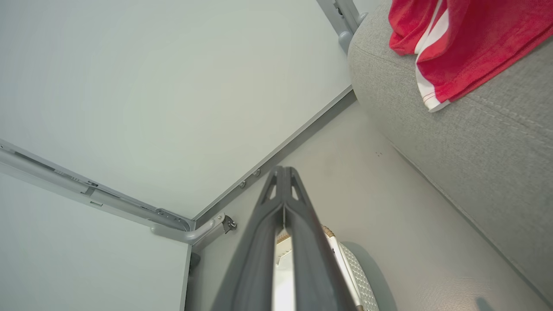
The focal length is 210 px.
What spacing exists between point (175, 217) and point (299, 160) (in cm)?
61.8

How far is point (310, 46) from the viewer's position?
631 millimetres

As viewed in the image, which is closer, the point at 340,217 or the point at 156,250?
the point at 340,217

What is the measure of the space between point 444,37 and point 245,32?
517 mm

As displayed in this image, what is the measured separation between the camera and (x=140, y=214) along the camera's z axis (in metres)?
0.842

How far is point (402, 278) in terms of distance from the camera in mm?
415

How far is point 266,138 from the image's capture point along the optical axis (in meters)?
0.796

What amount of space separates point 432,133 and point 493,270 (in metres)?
0.299

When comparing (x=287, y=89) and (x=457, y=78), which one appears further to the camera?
(x=287, y=89)

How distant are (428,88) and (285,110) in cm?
54.2

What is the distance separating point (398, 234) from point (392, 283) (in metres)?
0.100

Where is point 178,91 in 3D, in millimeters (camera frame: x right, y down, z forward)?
(-294, -191, 638)

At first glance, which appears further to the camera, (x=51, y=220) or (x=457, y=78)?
(x=51, y=220)

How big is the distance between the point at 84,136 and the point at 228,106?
1.543 ft

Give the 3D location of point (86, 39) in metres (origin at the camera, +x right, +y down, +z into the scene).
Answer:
(-0.476, -0.291, 0.511)

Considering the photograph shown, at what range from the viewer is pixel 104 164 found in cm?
74.1

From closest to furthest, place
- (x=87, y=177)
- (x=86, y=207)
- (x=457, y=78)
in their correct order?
1. (x=457, y=78)
2. (x=86, y=207)
3. (x=87, y=177)

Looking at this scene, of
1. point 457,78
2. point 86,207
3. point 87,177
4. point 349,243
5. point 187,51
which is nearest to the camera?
point 457,78

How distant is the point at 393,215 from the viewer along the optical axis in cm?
48.8

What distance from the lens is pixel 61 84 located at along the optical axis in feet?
1.829

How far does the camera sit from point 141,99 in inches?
24.81

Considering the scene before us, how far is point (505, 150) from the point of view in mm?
164

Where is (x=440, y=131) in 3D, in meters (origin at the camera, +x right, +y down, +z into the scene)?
(0.179, -0.025, 0.225)
